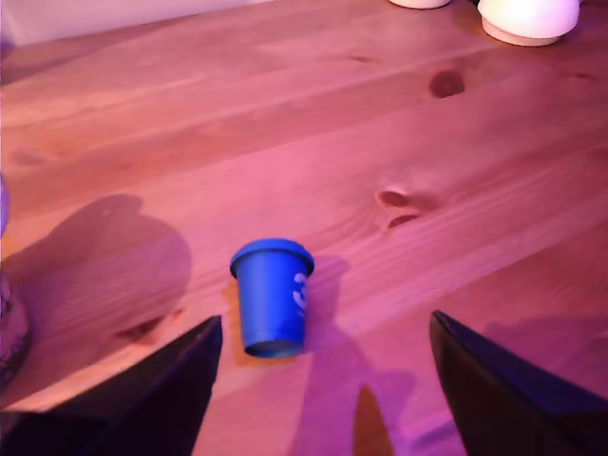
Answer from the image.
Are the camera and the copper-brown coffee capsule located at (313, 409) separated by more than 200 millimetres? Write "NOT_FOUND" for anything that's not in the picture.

NOT_FOUND

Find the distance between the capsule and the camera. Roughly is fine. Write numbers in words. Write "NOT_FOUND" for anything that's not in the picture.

One hundred seventy millimetres

